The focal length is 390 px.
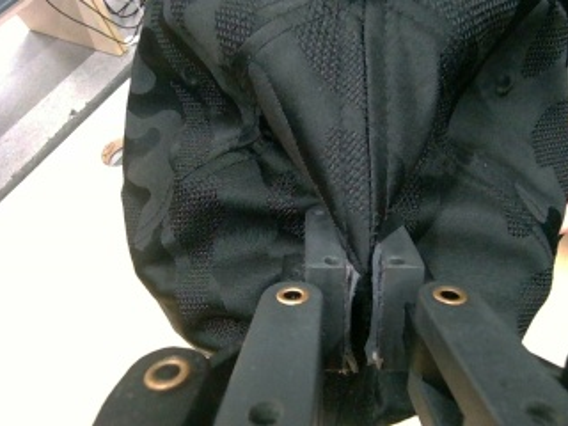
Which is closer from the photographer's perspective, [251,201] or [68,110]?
[251,201]

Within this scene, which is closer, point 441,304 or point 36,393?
point 441,304

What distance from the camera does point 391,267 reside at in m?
0.080

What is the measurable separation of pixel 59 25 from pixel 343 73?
1892mm

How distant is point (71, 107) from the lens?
1.453 m

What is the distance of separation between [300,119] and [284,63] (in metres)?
0.014

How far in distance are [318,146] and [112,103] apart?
516mm

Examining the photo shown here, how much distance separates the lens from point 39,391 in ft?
1.161

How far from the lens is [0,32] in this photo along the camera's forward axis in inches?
70.02

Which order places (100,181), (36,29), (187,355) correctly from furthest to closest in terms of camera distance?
(36,29)
(100,181)
(187,355)

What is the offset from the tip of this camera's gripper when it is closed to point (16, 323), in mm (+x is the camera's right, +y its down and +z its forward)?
(-278, 101, 280)

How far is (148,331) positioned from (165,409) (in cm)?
34.1

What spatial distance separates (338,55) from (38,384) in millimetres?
402

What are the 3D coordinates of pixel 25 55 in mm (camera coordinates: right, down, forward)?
(-1067, -652, 1660)

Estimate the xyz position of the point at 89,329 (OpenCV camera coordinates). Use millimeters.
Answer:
(-183, 110, 375)

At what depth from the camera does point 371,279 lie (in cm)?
8.7

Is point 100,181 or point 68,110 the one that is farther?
point 68,110

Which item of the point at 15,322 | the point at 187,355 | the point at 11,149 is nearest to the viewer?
the point at 187,355

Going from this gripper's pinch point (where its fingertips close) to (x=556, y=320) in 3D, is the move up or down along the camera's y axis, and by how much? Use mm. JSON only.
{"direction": "down", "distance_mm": 81}

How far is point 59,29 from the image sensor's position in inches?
63.66

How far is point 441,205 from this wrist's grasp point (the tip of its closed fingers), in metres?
0.033

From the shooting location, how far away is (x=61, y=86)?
152.7 cm

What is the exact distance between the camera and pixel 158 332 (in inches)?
14.23

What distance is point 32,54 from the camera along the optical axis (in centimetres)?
166.2

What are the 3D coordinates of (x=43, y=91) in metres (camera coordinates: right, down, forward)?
(-0.915, -0.465, 1.526)

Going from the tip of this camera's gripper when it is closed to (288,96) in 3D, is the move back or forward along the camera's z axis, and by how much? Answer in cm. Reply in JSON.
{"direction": "back", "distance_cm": 2.0}

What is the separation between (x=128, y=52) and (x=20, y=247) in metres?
1.364
